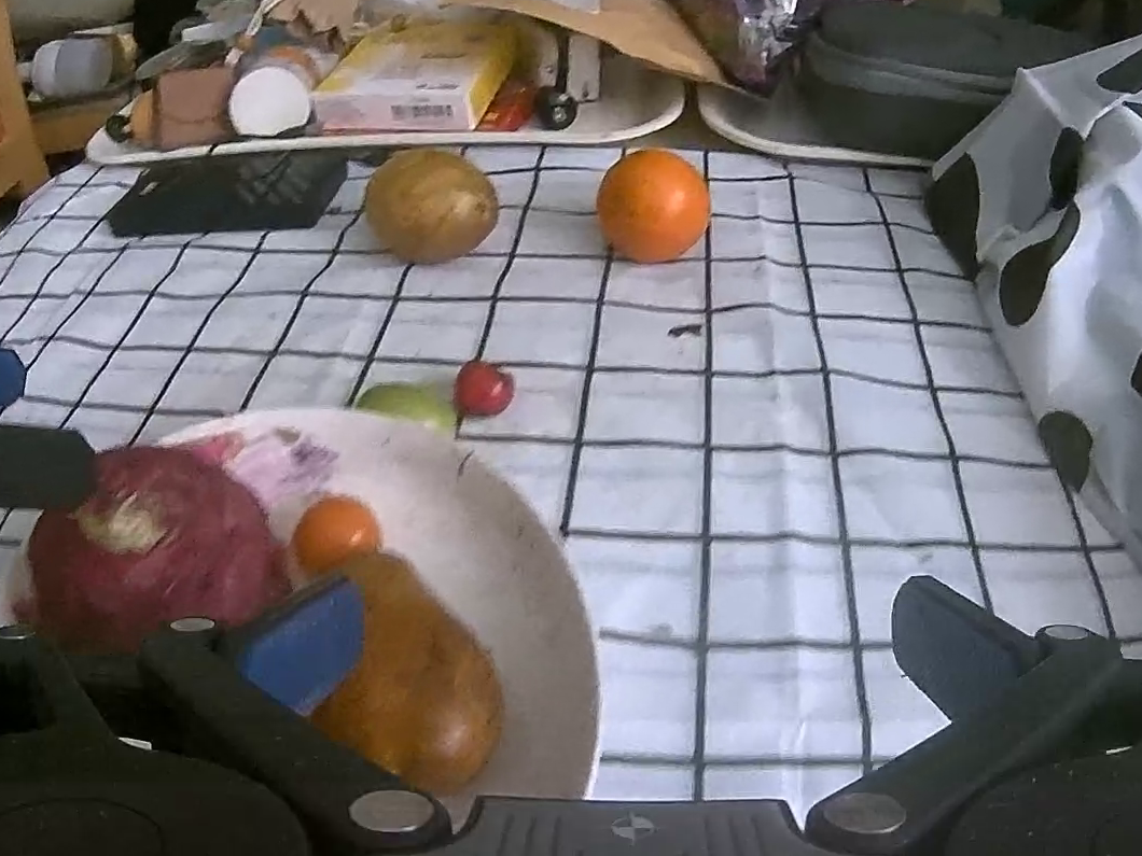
Prompt: As a shutter curtain closes across the frame starting from the left, which is hidden last, the dark red round fruit at (482, 388) or the small orange fruit at (655, 208)? Answer in JSON.
Response: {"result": "the small orange fruit"}

Prompt: If tape were laid horizontally from the left edge of the picture, which would it reach using less tape, the small orange fruit at (655, 208) or the dark red round fruit at (482, 388)? Answer in JSON.
Response: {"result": "the dark red round fruit"}

